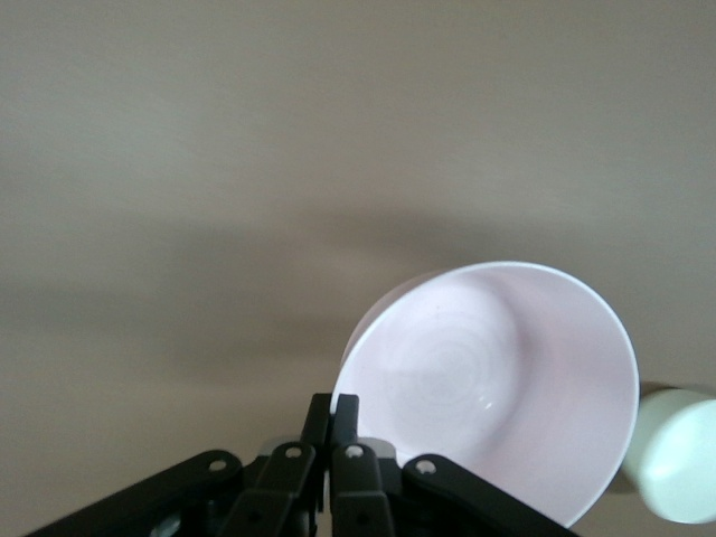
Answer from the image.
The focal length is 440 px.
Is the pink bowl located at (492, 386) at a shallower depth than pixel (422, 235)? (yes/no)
Yes.
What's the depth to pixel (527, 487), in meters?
Approximately 0.178 meters.
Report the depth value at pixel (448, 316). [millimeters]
Approximately 195 millimeters.
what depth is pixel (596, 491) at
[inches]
Approximately 6.4 inches.
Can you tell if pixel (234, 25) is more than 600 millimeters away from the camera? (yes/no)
No.
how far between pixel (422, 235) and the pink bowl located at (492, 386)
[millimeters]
Approximately 154 millimeters.
